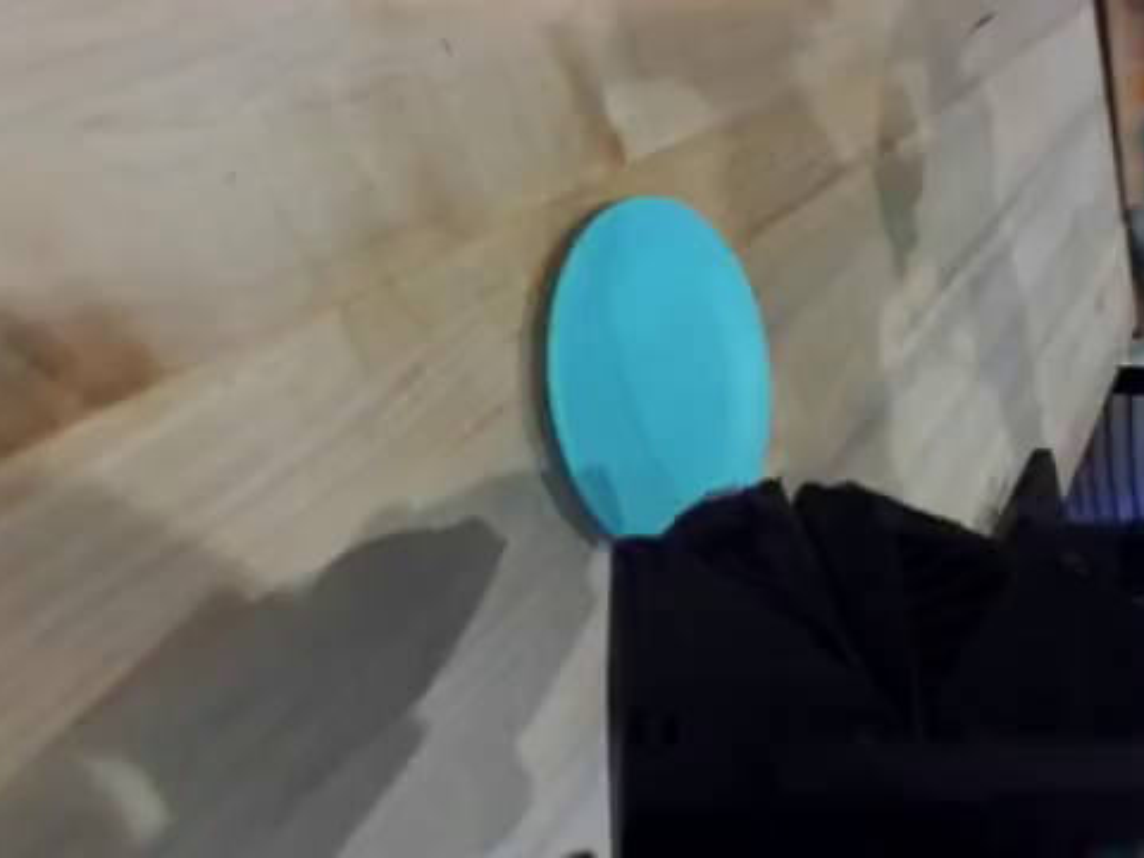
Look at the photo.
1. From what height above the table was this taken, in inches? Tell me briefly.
The lens's height over the table is 6.9 in.
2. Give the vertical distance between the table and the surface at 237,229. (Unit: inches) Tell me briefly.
Measured up from the table, the surface at 237,229 is at 0.0 in.
